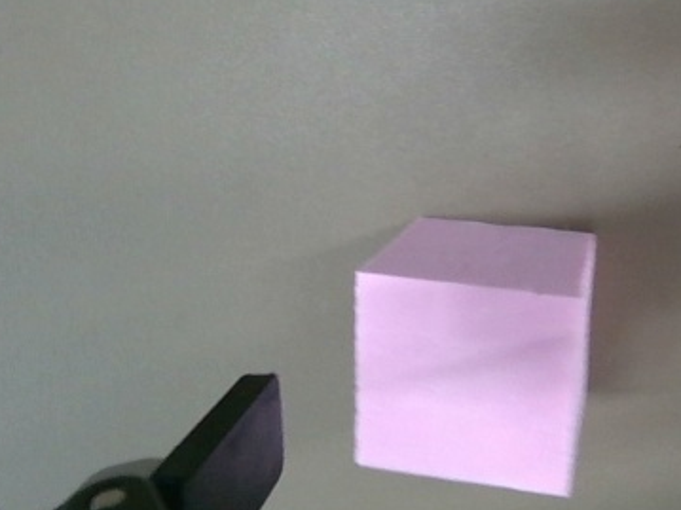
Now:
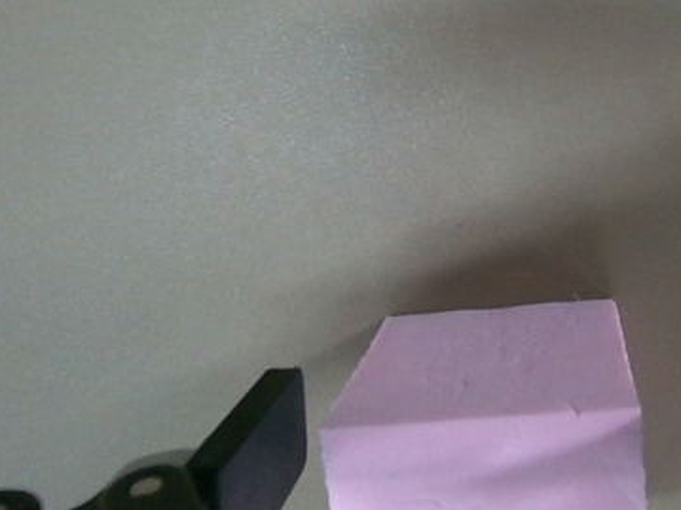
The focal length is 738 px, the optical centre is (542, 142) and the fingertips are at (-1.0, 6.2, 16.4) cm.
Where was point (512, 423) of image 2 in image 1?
[490, 292]
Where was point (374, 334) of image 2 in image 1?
[406, 226]
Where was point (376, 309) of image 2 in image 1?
[409, 213]
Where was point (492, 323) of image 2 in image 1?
[495, 233]
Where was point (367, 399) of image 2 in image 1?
[394, 260]
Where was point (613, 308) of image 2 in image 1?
[591, 239]
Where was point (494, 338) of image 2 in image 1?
[494, 242]
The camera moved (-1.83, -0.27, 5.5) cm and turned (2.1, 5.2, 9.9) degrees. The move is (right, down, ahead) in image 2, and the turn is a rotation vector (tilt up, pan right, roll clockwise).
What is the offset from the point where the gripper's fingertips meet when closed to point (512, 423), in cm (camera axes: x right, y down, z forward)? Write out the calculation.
Same point in image 1: (490, 292)
Lens distortion: small
With the camera's turn undone = (490, 292) rotated by (-2.1, -5.2, -9.9) degrees = (451, 334)
Disparity in y = 334 − 423 = -89 px
Pixels from centre = 334 − 142 = 192 px
Depth = (focal length × move down − pixels from centre × move ahead) / disparity = (738 × (-0.27) − 192 × 5.5) / (-89) = (-199.26 − 1056) / (-89) = -1255.26 / (-89) = 14.1 cm
Right of the camera = (x − centre x) × depth / focal length = (512 − 542) × 14.1 / 738 = -0.6 cm
Down from the camera = (y − centre y) × depth / focal length = (423 − 142) × 14.1 / 738 = 5.4 cm
From the fingertips = (right, down, depth) − fingertips = (-0.6, 5.4, 14.1) − (-1.0, 6.2, 16.4) = (0.4, -0.8, -2.3) cm
If I closed now, would that point be between the fingertips? yes
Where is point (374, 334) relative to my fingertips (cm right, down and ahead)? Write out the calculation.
Same point in image 1: (406, 226)
Lens distortion: small
With the camera's turn undone = (406, 226) rotated by (-2.1, -5.2, -9.9) degrees = (354, 284)
Disparity in y = 284 − 334 = -50 px
Pixels from centre = 284 − 142 = 142 px
Depth = (focal length × move down − pixels from centre × move ahead) / disparity = (738 × (-0.27) − 142 × 5.5) / (-50) = (-199.26 − 781) / (-50) = -980.26 / (-50) = 19.6 cm
Right of the camera = (x − centre x) × depth / focal length = (374 − 542) × 19.6 / 738 = -4.5 cm
Down from the camera = (y − centre y) × depth / focal length = (334 − 142) × 19.6 / 738 = 5.1 cm
From the fingertips = (right, down, depth) − fingertips = (-4.5, 5.1, 19.6) − (-1.0, 6.2, 16.4) = (-3.5, -1.1, 3.2) cm
If I closed now, would that point be between the fingertips? no
